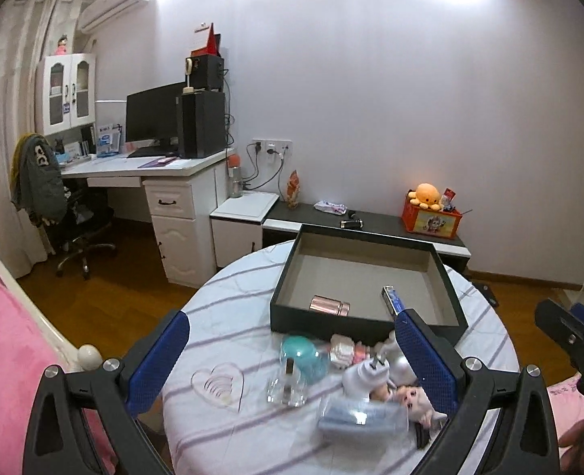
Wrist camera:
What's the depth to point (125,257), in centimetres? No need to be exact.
Roughly 159 cm.

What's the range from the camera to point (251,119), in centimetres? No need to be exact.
139 cm, roughly.

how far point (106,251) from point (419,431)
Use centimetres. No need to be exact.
Roughly 218 cm in a straight line.

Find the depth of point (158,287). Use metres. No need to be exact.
1.37 m from the camera.

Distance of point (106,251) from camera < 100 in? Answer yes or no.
yes

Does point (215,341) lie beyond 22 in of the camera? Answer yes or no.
no

